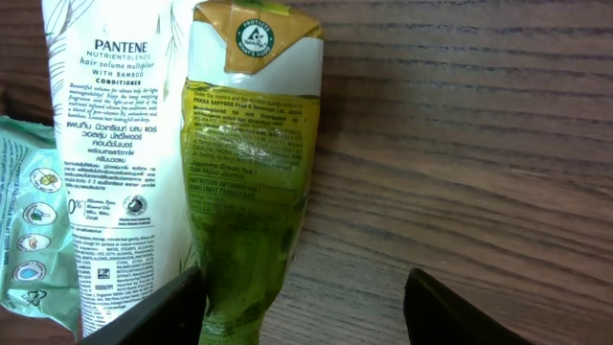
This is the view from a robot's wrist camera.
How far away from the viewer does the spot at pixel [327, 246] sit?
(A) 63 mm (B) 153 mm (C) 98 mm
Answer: B
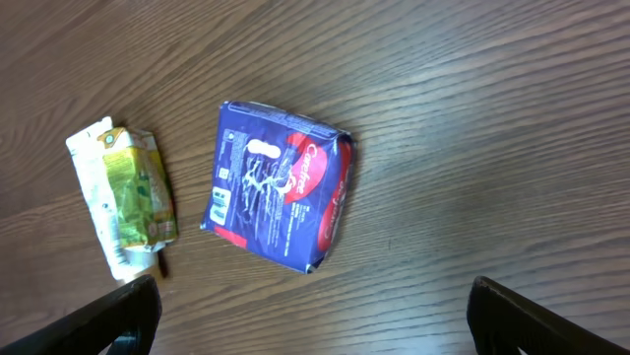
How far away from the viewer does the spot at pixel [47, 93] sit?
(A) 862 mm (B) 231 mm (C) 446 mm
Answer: C
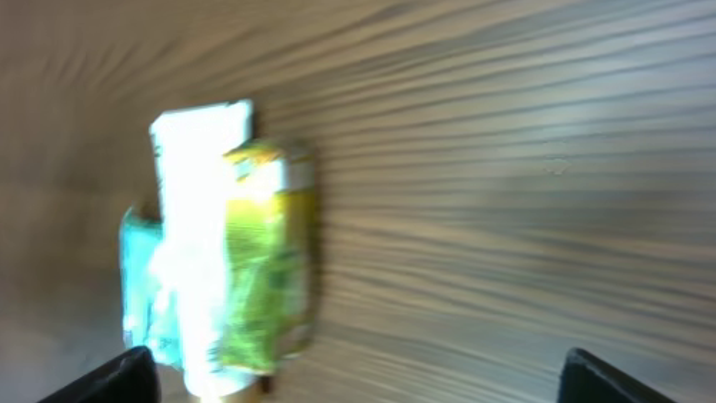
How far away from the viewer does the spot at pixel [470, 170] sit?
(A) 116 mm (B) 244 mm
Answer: B
